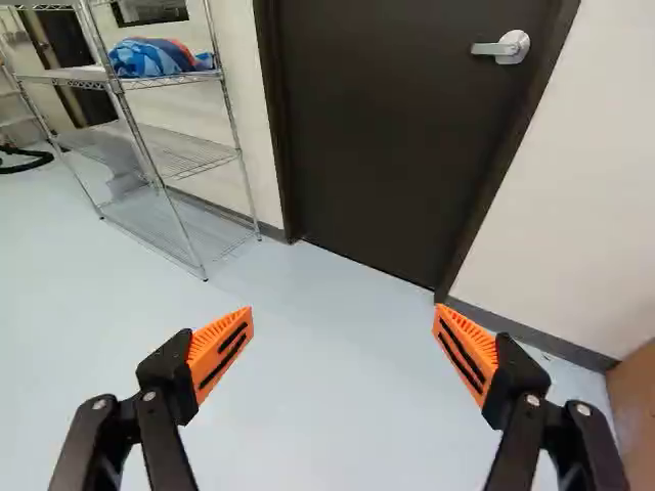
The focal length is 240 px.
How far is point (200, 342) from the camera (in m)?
0.133
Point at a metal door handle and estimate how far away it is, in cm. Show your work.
Position in the image: (510, 50)
Opposite edges: (471, 47), (529, 47)
Apparent size = 529 - 471 = 58 px
Actual size ~ 14.6 cm
Depth = focal length * actual size / apparent size = 240 * 14.6 / 58 = 60.4 cm
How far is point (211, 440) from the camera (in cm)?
73.9
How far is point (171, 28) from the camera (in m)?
1.063
